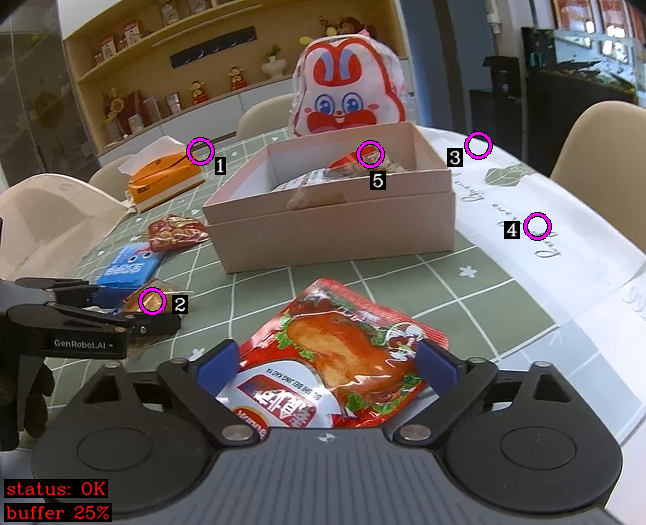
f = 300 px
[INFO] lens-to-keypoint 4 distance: 0.22 meters
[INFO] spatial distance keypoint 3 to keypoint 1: 1.29 meters
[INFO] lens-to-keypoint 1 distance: 1.28 meters
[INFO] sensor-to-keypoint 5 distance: 0.30 meters
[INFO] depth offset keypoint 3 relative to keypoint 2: 0.17 meters
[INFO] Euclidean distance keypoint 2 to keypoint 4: 0.34 meters
